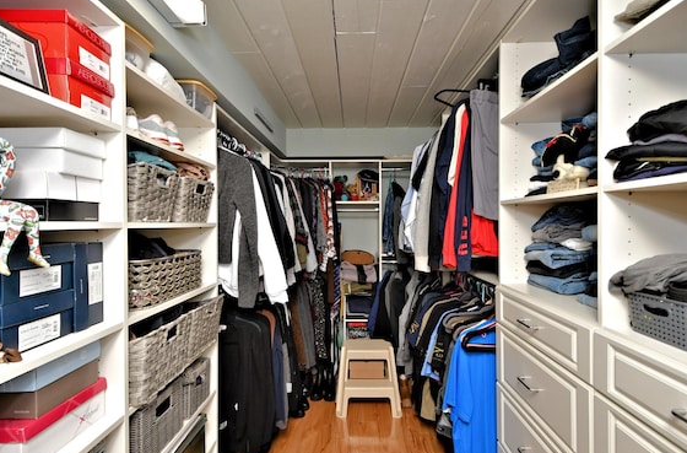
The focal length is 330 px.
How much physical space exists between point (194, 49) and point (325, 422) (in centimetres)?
222

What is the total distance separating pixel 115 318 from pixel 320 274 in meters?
1.83

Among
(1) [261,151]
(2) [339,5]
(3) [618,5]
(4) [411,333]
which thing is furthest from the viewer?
(1) [261,151]

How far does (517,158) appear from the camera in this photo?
4.55ft

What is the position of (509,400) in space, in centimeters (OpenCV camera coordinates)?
(66, 69, 125)

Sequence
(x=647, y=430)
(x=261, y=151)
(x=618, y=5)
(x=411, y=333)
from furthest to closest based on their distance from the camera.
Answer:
1. (x=261, y=151)
2. (x=411, y=333)
3. (x=618, y=5)
4. (x=647, y=430)

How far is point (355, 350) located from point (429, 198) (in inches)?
50.7

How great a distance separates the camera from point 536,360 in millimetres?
1063

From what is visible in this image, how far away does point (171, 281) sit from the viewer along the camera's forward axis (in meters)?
1.24

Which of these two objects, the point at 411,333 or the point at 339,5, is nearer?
the point at 339,5

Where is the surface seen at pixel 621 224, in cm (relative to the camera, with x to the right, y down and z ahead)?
(74, -1, 82)

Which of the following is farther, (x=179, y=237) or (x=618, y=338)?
(x=179, y=237)

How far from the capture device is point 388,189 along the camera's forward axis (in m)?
3.24

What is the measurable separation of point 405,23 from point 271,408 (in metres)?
1.99

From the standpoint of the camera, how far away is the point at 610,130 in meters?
0.82

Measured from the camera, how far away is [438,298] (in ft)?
6.34

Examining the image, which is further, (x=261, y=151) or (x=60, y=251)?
(x=261, y=151)

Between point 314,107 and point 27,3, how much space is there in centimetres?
187

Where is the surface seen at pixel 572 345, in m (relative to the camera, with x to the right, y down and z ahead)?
(0.65, 0.34, 0.88)

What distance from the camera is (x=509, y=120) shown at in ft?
4.49

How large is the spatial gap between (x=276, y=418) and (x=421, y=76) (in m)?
2.21

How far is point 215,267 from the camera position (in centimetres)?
155

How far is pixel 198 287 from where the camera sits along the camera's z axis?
4.78 feet
